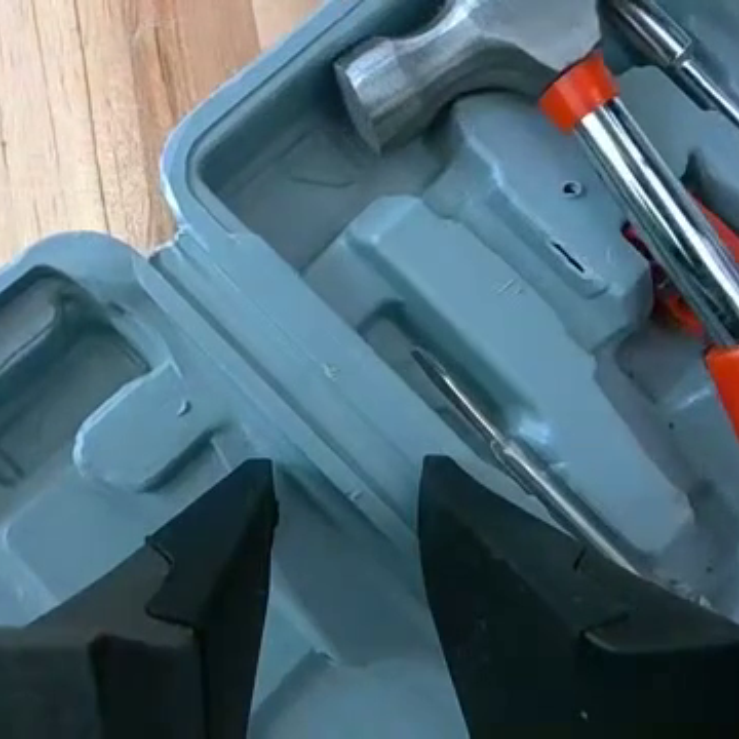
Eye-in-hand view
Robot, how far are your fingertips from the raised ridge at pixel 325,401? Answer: It's 16 millimetres.
